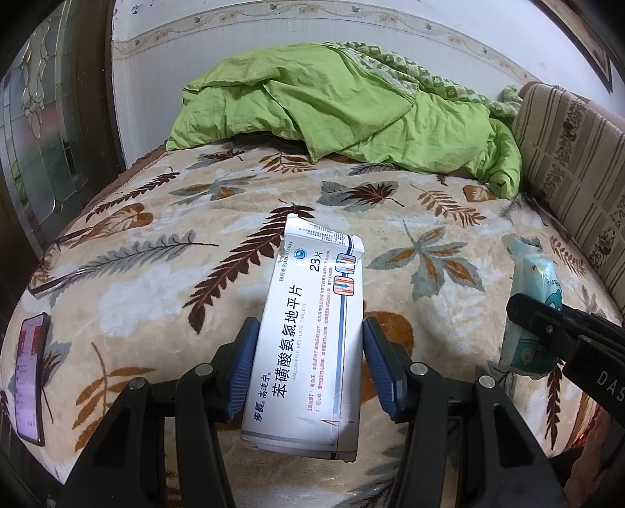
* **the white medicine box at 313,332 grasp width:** 4.9cm
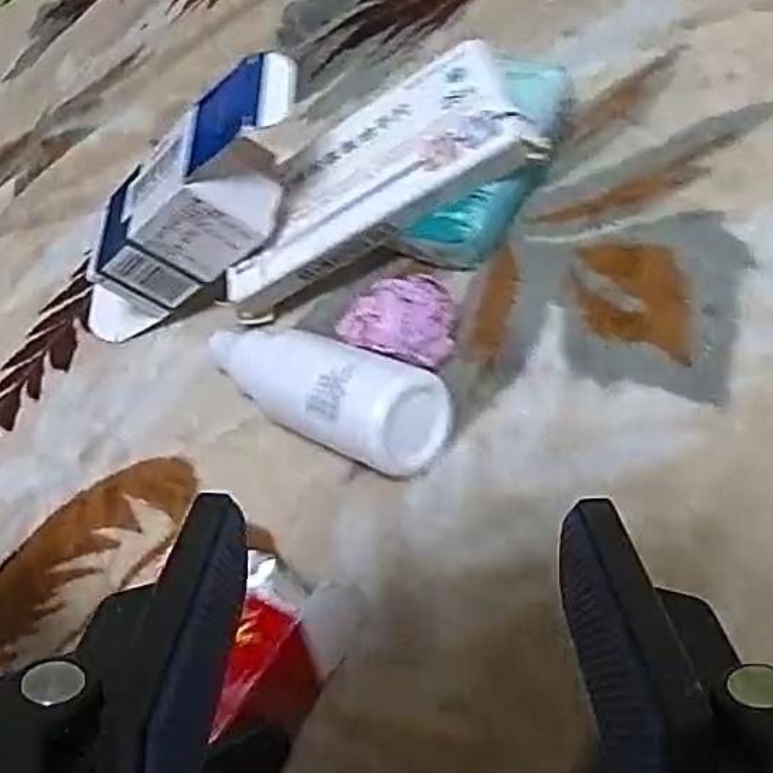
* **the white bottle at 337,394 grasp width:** 2.9cm
